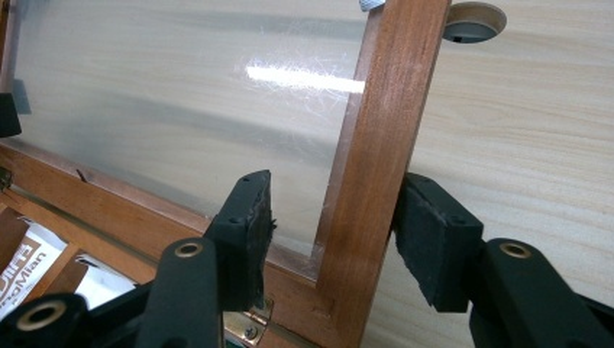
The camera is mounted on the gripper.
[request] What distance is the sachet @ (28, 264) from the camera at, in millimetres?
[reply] Somewhere near 162 mm.
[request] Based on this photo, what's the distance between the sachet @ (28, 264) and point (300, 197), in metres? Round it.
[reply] ~0.15 m
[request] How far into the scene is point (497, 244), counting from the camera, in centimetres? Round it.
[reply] I'd say 7 cm.
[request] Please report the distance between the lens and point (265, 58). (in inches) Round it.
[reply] I'd estimate 10 in.
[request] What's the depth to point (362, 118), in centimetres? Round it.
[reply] Maybe 9 cm.
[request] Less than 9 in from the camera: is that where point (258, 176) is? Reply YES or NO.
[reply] YES
